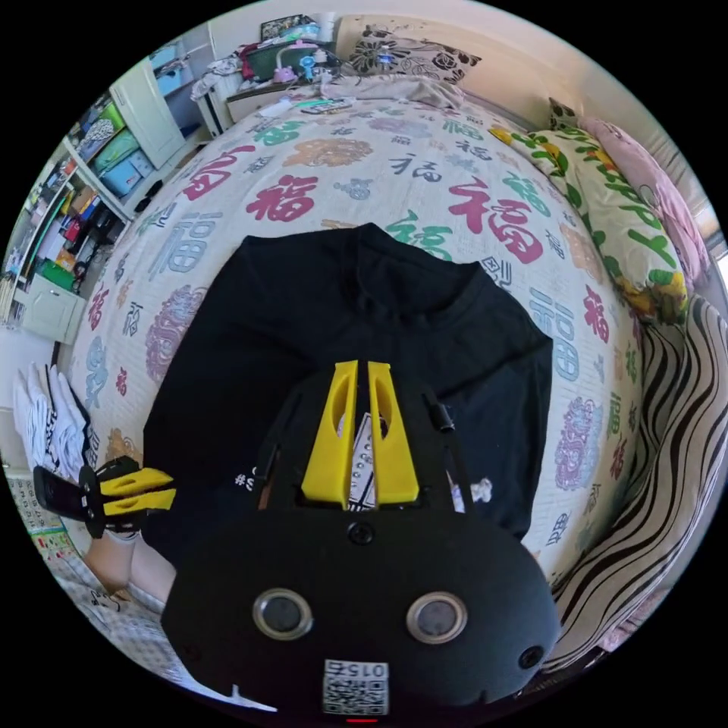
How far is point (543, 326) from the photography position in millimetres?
241

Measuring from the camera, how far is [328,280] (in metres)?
0.23

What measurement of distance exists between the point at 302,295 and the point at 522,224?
0.41 meters

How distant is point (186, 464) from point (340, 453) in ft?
0.87

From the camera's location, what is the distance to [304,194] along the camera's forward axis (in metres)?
0.26

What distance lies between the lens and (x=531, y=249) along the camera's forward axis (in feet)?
0.86

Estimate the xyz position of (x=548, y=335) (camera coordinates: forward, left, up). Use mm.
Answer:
(240, -269, 50)

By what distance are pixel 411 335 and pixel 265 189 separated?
0.35 metres

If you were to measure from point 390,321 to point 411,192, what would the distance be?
234 mm

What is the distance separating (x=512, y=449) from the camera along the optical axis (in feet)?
0.69

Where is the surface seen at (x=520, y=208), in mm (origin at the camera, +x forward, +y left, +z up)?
(280, -310, 320)

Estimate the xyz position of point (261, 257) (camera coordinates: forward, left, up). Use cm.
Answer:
(23.8, 13.5, 14.6)

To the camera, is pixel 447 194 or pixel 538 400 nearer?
pixel 538 400

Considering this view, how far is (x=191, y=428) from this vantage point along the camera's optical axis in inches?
7.93

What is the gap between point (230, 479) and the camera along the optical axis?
19.8 centimetres

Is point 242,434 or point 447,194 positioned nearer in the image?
point 242,434

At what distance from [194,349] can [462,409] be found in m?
0.33

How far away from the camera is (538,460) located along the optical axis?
20.6 cm

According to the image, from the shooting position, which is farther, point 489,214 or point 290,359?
point 489,214

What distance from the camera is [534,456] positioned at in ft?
0.69

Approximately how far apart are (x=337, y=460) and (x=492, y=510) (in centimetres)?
25.5
